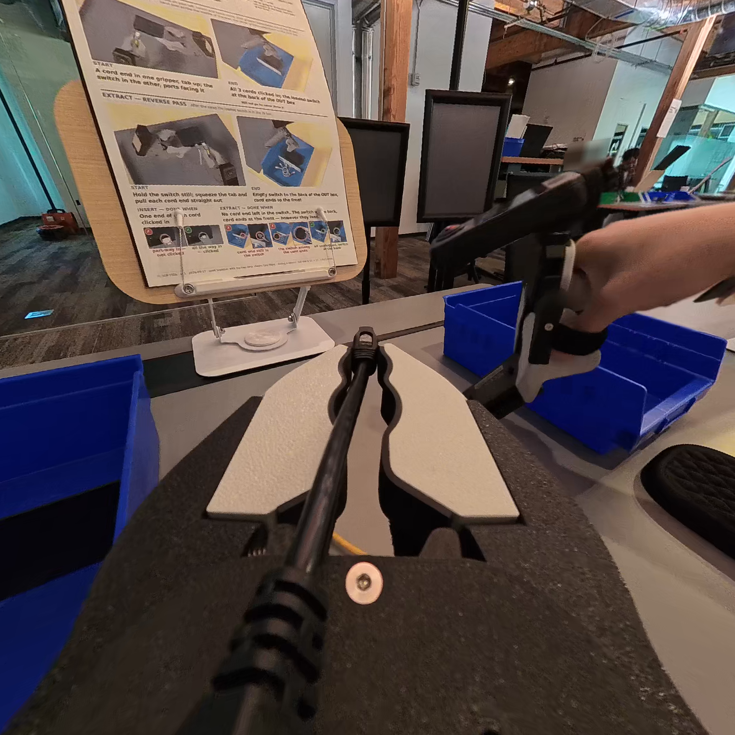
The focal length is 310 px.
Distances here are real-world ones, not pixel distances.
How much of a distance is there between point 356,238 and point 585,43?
24.534ft

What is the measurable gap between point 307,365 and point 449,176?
1009 millimetres

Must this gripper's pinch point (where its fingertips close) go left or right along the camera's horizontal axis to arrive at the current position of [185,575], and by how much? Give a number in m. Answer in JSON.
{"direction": "left", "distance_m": 0.031}

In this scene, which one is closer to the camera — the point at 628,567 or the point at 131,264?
the point at 628,567

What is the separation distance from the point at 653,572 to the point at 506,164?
2.604 meters

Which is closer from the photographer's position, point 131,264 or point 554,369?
point 554,369

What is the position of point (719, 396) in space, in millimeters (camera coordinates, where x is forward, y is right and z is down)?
(454, 517, 43)

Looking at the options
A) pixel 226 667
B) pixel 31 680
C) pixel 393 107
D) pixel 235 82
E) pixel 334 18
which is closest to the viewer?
pixel 226 667

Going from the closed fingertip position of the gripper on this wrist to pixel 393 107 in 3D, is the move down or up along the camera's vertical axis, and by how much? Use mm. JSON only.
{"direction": "up", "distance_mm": 2157}

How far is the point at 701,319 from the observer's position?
745 mm

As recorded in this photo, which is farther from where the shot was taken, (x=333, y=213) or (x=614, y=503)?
(x=333, y=213)

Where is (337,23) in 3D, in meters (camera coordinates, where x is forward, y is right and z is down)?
(3.171, -0.305, -3.541)

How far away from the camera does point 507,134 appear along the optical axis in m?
2.023

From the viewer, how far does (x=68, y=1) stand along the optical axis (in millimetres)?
317

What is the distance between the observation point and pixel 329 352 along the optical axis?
119mm

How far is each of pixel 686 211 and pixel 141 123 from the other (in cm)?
51.0

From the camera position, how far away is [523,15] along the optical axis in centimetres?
430.9

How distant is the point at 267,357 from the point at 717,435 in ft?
2.040

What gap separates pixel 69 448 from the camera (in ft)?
1.026

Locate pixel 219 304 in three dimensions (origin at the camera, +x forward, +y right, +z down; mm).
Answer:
(2662, -1280, -547)

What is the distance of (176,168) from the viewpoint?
0.365 meters

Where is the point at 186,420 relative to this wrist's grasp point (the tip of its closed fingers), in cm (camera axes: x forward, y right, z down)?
(23.7, -22.3, 7.3)

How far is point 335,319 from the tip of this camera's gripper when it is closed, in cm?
52.4

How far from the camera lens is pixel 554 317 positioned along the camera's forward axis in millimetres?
231

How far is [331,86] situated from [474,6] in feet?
8.367

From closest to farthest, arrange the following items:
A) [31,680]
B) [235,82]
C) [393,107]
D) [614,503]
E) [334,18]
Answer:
1. [31,680]
2. [614,503]
3. [235,82]
4. [393,107]
5. [334,18]

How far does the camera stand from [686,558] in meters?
0.257
